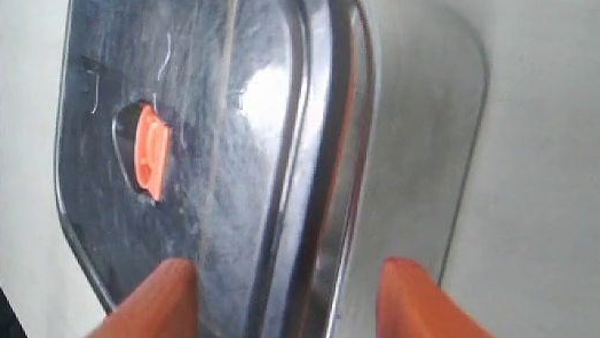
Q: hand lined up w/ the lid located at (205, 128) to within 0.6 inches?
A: No
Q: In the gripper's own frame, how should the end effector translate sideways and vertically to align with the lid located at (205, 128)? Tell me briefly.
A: It's 1 inch to the left and 1 inch up.
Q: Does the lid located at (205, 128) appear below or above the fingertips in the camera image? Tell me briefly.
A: The lid located at (205, 128) appears above the fingertips in the camera image.
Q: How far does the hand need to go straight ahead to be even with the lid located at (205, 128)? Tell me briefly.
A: 2 inches or so.
